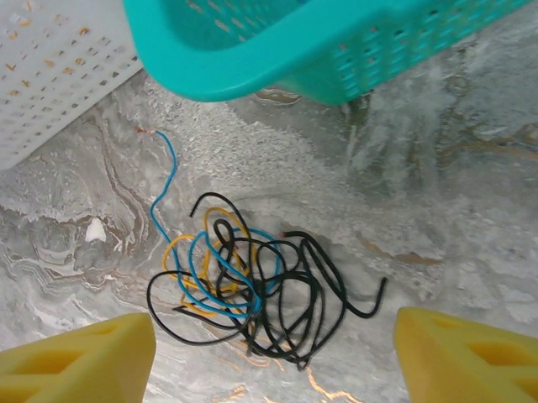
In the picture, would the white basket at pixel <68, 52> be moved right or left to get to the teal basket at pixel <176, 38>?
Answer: right
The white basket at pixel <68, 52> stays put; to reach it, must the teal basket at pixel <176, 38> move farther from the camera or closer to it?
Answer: farther
